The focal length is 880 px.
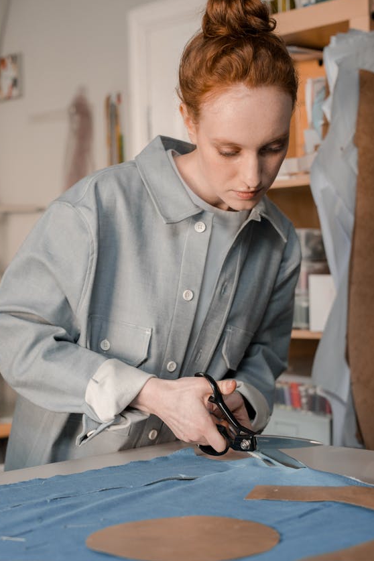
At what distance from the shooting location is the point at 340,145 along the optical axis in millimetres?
2120

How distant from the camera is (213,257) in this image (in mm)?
1405

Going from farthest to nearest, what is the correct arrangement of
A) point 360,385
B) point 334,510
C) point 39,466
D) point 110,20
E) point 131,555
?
point 110,20
point 360,385
point 39,466
point 334,510
point 131,555

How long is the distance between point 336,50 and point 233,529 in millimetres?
1546

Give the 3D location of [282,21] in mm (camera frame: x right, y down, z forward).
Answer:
(255, -694, 2391)

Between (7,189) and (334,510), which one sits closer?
(334,510)

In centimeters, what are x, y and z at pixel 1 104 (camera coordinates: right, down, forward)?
(-97, -91, 460)

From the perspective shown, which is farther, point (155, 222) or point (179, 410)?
point (155, 222)

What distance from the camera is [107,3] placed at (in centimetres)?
392

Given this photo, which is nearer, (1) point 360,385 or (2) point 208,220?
(2) point 208,220

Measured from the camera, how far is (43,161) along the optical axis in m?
4.34

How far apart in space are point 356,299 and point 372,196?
254mm

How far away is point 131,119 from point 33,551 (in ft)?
10.2

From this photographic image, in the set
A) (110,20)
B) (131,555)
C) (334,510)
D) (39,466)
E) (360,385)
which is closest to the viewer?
(131,555)

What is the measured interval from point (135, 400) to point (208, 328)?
0.27 meters

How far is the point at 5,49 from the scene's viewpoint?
14.9 ft

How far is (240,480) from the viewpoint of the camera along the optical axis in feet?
3.40

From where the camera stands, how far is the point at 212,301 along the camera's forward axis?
140 centimetres

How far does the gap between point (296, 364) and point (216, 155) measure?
148 cm

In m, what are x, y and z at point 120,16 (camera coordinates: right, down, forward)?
(-0.29, -1.14, 3.85)

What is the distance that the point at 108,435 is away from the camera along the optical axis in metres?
1.32

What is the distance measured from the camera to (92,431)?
48.0 inches

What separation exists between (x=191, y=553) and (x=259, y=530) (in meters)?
0.10
